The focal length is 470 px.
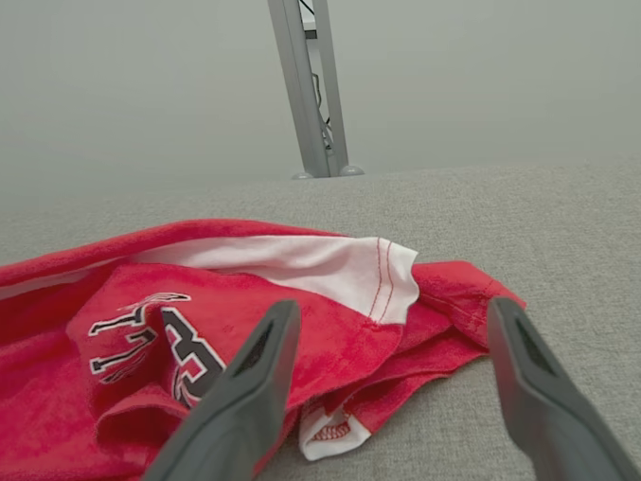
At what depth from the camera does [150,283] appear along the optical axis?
182mm

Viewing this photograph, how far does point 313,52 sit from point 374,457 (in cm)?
55.9

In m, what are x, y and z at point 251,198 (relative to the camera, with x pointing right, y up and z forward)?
(-0.053, 0.033, 0.379)

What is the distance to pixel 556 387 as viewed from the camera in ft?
0.246

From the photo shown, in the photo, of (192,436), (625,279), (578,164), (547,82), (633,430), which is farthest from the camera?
(547,82)

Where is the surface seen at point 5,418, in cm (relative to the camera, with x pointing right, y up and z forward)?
(-12.3, -7.0, 19.4)

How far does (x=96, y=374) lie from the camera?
16.3cm

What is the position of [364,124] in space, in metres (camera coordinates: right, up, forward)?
(0.062, 0.163, 0.666)

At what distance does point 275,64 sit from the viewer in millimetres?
630

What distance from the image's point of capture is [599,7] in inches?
21.34

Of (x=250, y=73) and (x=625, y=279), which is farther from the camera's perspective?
(x=250, y=73)

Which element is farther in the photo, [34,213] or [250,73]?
[250,73]

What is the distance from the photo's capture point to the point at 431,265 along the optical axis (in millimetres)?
194

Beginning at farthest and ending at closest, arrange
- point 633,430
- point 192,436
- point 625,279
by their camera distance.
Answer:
point 625,279
point 633,430
point 192,436

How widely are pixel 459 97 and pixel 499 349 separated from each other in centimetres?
59.8

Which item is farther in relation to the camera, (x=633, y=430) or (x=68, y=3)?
(x=68, y=3)

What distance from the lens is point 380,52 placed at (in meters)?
0.612

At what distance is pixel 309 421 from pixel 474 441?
63 mm

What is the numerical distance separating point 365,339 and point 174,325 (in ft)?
0.215

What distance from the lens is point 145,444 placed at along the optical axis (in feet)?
0.523

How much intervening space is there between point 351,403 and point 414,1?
545 millimetres

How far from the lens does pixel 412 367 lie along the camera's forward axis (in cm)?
17.9

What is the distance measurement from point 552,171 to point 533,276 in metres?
0.153
